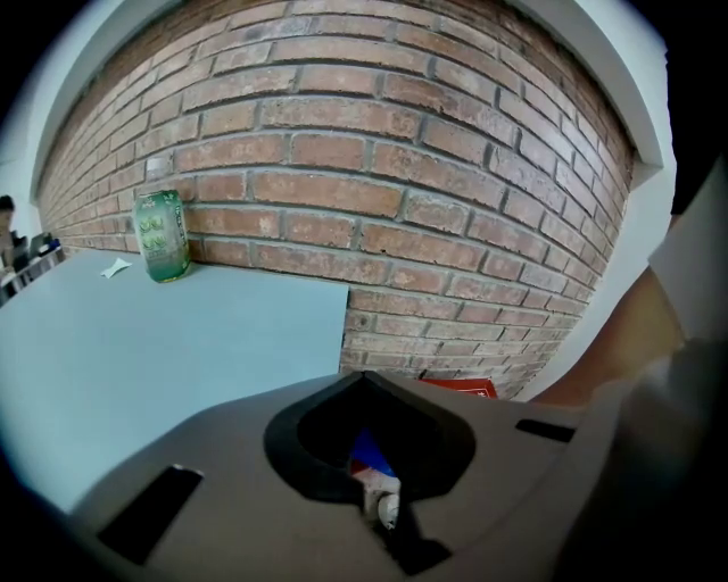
Q1. Which of point (400, 264) and the brick wall at (374, 171) is the camera farther from?
A1. Point (400, 264), it's more distant.

Q2. Quick one: depth of point (461, 367), in centimeters? A rough figure will do.
A2. 46cm.

Q3. I'm trying to tell which is farther from the camera, point (391, 135) or point (428, 197).
A3. That's point (428, 197).

